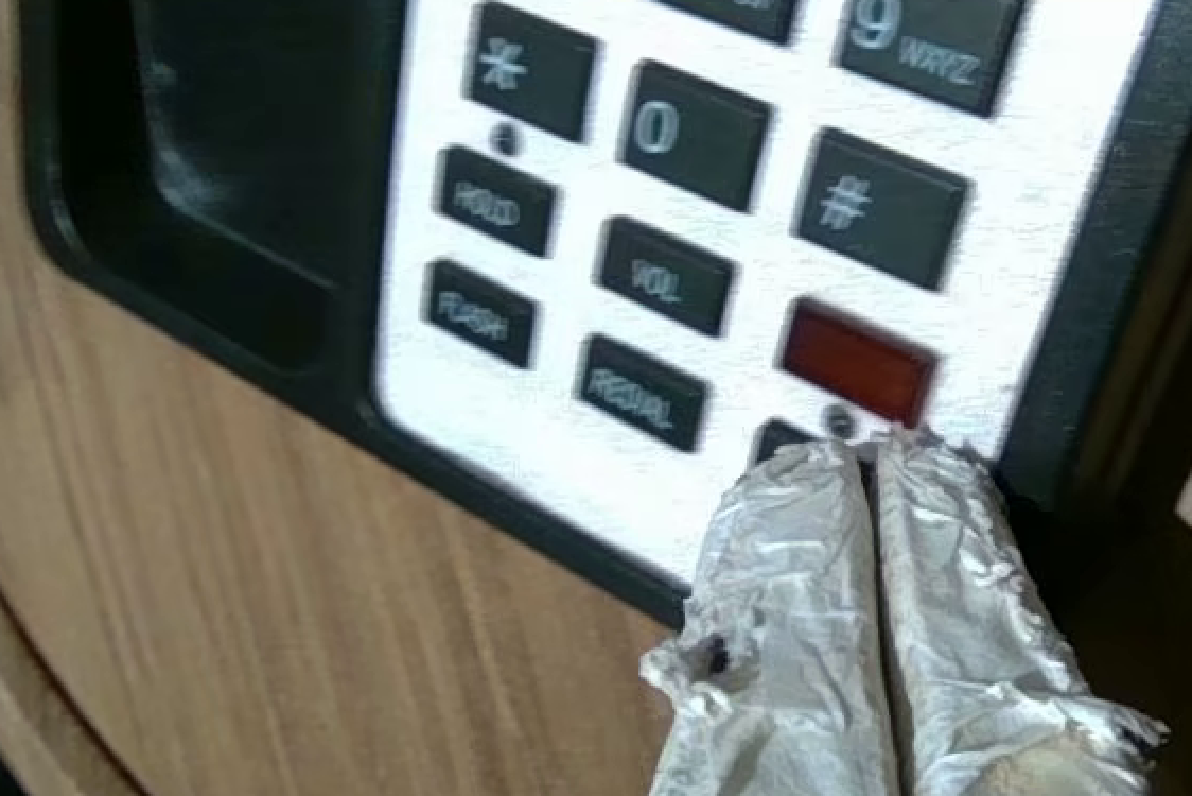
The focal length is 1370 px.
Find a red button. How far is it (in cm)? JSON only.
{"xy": [849, 357], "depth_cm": 12.4}
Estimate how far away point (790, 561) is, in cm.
10.3
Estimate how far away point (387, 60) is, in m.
0.143
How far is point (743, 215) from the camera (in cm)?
12.5
